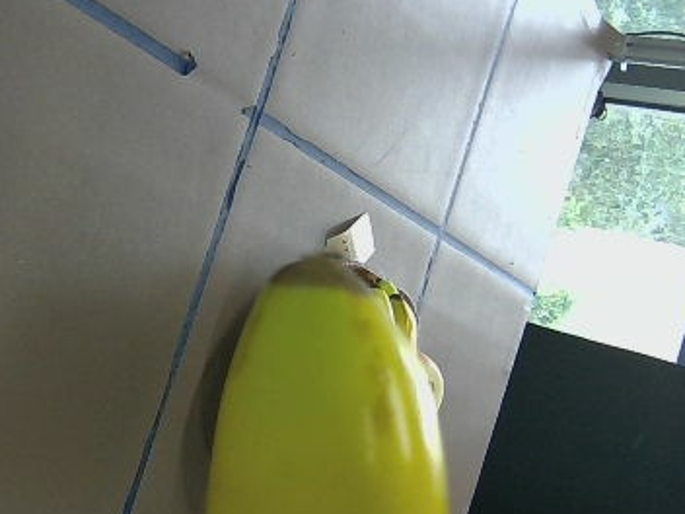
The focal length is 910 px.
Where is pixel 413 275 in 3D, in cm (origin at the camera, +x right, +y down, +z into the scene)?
(7.5, 2.0, 99.2)

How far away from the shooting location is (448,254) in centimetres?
105.8

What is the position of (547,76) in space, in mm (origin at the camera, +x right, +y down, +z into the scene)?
(263, -233, 1206)

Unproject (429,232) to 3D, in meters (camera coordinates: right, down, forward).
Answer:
(0.093, -0.027, 1.000)

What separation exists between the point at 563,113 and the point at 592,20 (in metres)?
0.14

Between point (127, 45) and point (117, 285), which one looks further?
point (117, 285)

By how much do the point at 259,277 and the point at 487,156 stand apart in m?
0.45

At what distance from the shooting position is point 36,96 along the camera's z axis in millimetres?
493

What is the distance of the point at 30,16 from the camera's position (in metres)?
0.48

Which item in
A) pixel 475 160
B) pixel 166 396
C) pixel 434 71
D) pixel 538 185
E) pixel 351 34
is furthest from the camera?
pixel 538 185

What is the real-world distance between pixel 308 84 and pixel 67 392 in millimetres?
314

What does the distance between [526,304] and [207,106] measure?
2.721 feet

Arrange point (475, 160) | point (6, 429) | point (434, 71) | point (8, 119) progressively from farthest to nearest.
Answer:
point (475, 160) > point (434, 71) > point (6, 429) > point (8, 119)

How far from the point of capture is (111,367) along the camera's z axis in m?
0.60

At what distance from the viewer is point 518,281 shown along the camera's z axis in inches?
51.14

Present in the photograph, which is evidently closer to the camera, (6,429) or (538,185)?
(6,429)

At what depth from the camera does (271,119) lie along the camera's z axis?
695 mm

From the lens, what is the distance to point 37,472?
1.849 feet

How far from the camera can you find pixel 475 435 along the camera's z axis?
4.263 feet

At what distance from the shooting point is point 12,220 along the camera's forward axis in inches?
19.61

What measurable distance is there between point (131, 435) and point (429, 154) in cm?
46.1

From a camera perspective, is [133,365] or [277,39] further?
[277,39]

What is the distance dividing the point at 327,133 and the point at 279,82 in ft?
0.29
